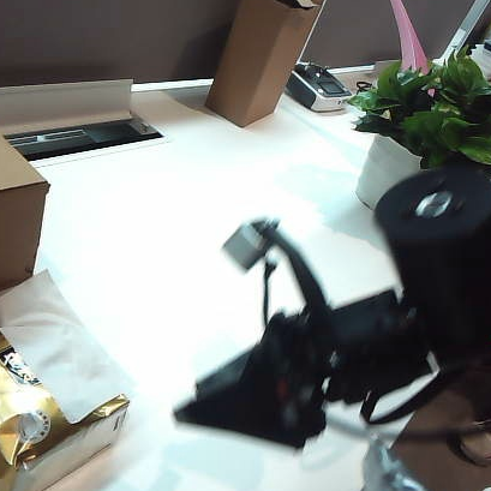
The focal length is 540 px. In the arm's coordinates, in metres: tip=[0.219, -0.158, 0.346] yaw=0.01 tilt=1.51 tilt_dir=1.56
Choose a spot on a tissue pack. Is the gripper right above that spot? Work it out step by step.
Tissue pack: pixel (13, 401)
Where the gripper would land: below the image
Gap right in the image ≈ -0.077 m
Gap up in the image ≈ 0.204 m
Image right, in the arm's axes = (cos(yaw), sin(yaw)) = (cos(0.01), sin(0.01)) = (1.000, 0.010)
Image up, in the arm's axes = (-sin(yaw), cos(yaw)) = (-0.010, 1.000)
Move = gap right · image right + gap up · image up = -0.077 · (1.000, 0.010) + 0.204 · (-0.010, 1.000) = (-0.079, 0.203) m
Goal = tip + move = (0.219, -0.158) + (-0.079, 0.203) = (0.140, 0.045) m
Length of the move = √((-0.079)² + 0.203²) = 0.218 m
Lined up (within 0.02 m)? 0.218 ≥ 0.02, so no
